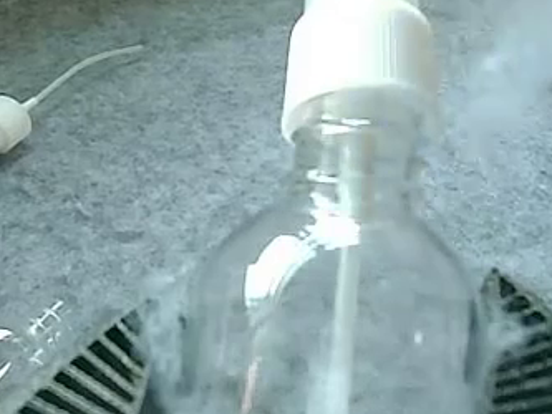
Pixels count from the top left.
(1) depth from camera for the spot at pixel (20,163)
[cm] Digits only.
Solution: 33.0
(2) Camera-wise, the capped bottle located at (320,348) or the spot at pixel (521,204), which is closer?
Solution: capped bottle located at (320,348)
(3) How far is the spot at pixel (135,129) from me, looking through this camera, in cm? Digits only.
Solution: 36.2
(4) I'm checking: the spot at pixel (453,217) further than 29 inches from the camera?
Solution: No.
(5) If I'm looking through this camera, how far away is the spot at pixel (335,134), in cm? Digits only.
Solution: 10.6
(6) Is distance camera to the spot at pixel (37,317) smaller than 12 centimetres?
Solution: No.
